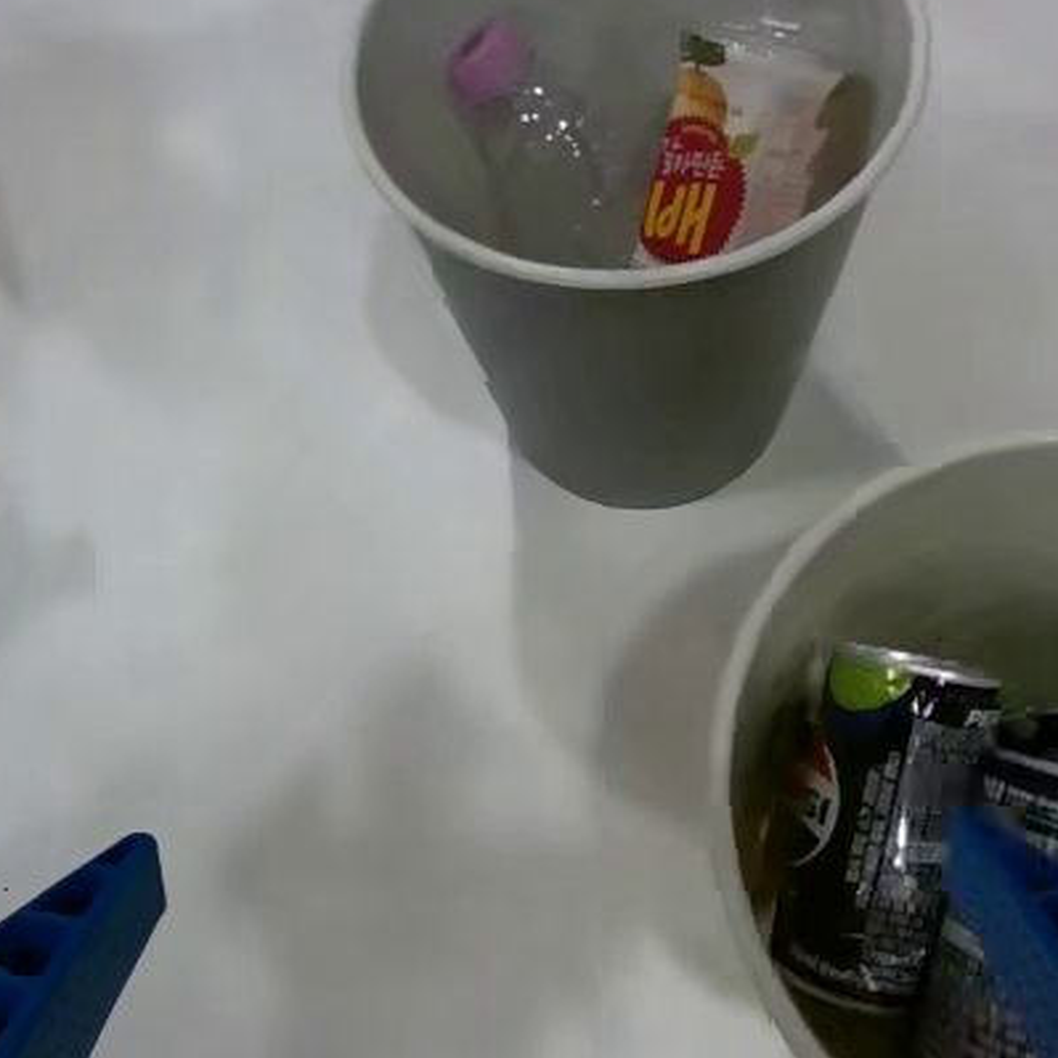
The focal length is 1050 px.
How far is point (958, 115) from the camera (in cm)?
61.6
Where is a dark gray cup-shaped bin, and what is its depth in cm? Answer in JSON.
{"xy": [592, 383], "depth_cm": 40.6}
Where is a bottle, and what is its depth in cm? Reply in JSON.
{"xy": [772, 94], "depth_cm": 37.9}
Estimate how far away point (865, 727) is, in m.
0.31
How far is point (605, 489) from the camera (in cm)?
52.4
